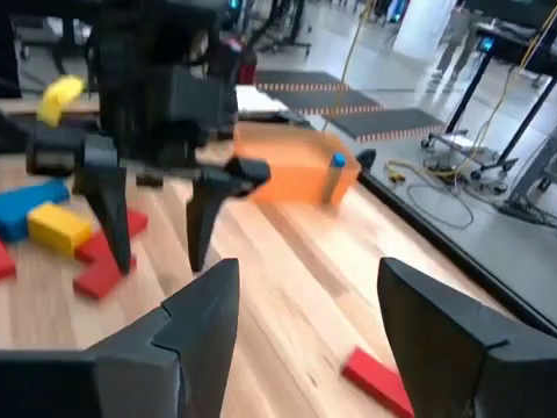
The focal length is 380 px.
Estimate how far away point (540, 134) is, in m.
3.502
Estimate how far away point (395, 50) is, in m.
5.514
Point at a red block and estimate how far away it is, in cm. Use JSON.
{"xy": [377, 381], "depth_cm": 35.0}
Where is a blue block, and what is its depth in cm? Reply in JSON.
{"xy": [6, 207], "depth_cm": 40.6}
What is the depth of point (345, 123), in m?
3.224
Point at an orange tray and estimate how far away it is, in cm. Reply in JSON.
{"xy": [297, 150], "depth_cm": 66.5}
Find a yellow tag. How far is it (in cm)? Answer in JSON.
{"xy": [65, 88], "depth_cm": 24.1}
